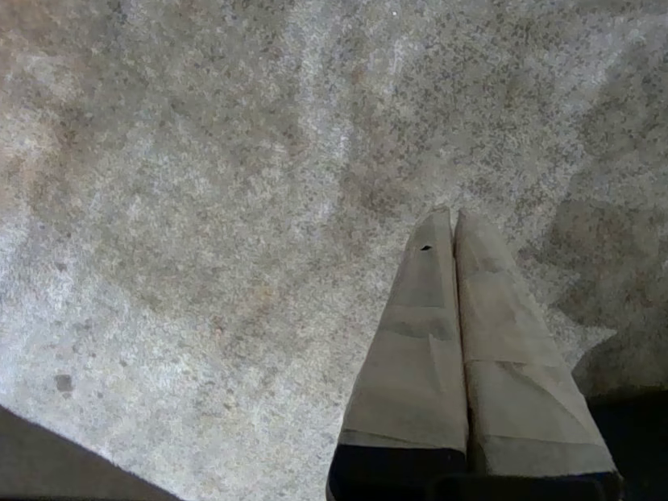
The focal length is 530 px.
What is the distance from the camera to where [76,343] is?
1.781 ft

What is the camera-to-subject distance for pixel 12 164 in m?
0.47

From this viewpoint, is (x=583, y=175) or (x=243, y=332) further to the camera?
(x=243, y=332)

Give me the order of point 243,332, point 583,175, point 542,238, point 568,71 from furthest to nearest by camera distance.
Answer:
point 243,332
point 542,238
point 583,175
point 568,71

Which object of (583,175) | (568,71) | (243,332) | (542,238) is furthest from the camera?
(243,332)

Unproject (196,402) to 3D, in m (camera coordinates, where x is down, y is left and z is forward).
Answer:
(0.153, 0.137, 0.549)

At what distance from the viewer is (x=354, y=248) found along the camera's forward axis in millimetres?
452

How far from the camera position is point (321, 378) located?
1.679ft

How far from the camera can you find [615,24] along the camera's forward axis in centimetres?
34.8

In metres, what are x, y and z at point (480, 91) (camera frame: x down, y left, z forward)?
(-0.120, -0.110, 0.382)

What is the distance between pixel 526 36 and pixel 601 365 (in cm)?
30.0

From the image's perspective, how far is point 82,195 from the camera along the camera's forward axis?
474 mm

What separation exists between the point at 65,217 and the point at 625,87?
47.3 centimetres

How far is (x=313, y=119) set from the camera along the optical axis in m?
0.41

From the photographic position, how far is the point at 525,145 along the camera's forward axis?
1.286 ft

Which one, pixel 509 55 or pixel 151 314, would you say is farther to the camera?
pixel 151 314

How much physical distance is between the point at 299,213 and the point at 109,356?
0.25 meters

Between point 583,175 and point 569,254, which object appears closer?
point 583,175

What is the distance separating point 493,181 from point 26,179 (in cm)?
39.3

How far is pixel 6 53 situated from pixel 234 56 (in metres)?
0.18

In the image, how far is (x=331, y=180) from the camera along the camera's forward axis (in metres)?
0.43

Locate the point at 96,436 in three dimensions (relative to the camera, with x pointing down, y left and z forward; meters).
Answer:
(0.199, 0.250, 0.590)

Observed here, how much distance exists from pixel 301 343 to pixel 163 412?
17.5 centimetres
